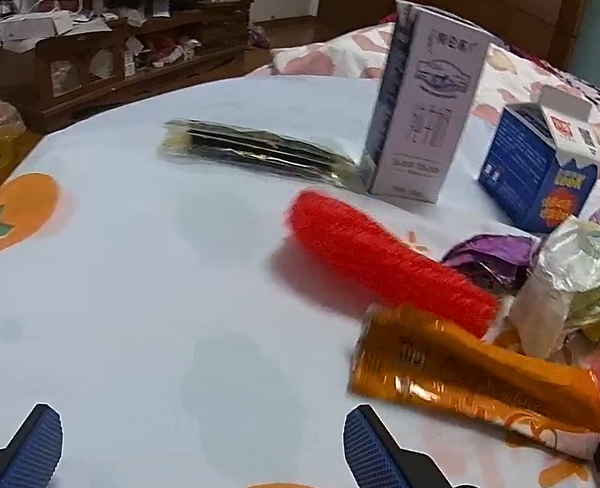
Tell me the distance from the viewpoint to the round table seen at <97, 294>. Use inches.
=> It's about 6.8 in away.
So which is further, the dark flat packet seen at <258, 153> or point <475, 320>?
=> The dark flat packet seen at <258, 153>.
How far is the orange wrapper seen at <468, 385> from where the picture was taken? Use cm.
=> Approximately 17.1 cm.
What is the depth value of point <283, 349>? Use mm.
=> About 178 mm from the camera.
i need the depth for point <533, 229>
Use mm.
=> Roughly 313 mm.
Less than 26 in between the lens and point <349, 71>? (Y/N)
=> N
